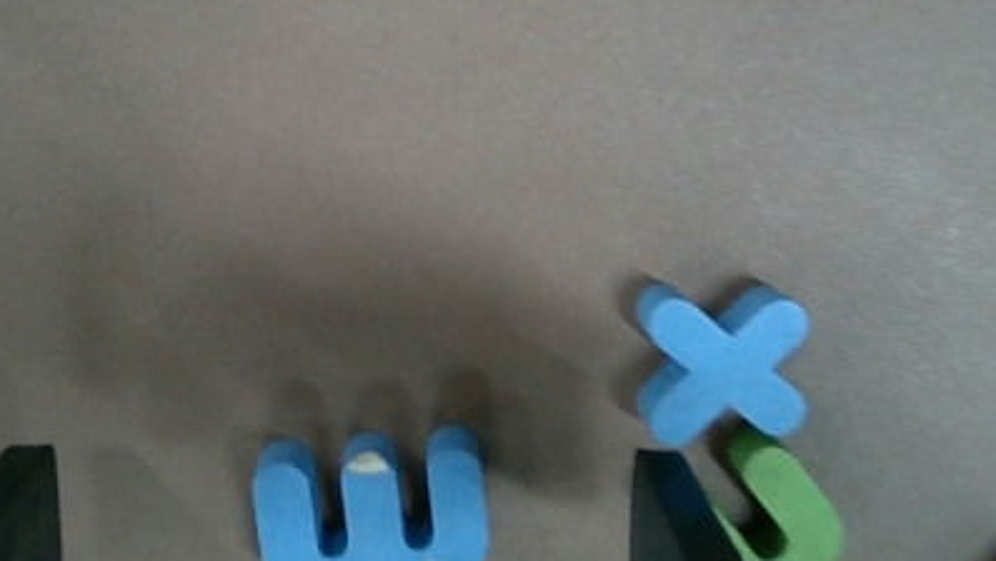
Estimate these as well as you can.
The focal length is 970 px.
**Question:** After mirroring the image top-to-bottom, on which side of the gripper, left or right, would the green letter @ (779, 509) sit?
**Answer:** Right

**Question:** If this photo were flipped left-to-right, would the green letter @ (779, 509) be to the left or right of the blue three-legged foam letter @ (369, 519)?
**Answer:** Left

